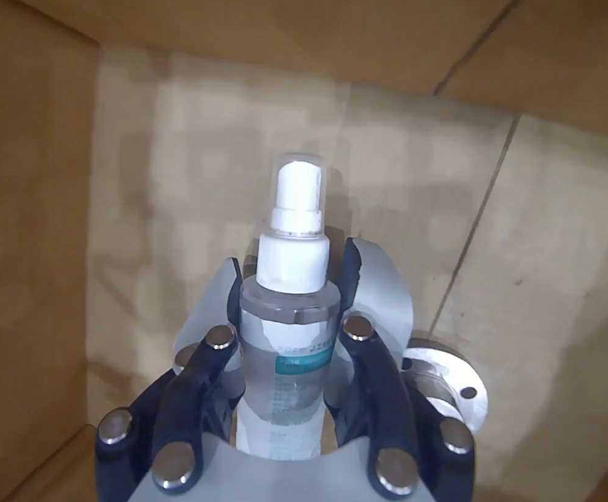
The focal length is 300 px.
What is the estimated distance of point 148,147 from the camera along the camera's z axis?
0.446 feet

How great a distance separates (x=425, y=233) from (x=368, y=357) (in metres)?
0.07

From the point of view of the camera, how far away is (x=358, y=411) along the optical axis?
0.07 meters

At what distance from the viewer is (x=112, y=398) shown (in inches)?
6.67

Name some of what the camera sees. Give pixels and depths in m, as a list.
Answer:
- teal-labelled spray bottle (290,360): 0.097 m

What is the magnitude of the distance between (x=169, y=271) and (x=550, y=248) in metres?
0.17

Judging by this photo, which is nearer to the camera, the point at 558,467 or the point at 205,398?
the point at 205,398

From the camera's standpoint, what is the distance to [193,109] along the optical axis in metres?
0.13

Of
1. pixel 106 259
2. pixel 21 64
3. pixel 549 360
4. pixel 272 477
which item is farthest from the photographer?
pixel 106 259

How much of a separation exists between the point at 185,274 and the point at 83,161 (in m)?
0.07

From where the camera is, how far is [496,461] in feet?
0.46

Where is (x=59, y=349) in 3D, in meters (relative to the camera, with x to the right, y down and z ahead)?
(-0.132, 0.053, 0.147)

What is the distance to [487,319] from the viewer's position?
0.418 feet

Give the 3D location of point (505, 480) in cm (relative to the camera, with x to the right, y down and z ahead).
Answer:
(10.4, 11.8, 14.1)

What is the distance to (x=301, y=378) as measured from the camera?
9.9 cm

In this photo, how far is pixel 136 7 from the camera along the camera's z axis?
0.09m

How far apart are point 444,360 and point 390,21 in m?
0.12

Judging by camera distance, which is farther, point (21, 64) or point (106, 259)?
point (106, 259)
